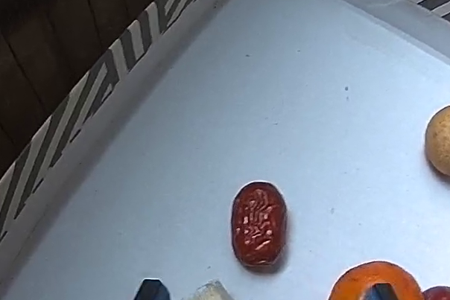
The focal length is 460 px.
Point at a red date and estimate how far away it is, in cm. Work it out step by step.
Position in the image: (260, 207)
Endpoints: (258, 182), (258, 269)
Size in the image = 269 - 182 = 87 px
Actual size: about 2.9 cm
Distance from the camera = focal length * actual size / size in the image = 460 * 2.9 / 87 = 15.3 cm
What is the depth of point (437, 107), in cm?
19.1
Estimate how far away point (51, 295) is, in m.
0.146
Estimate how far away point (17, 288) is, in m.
0.145
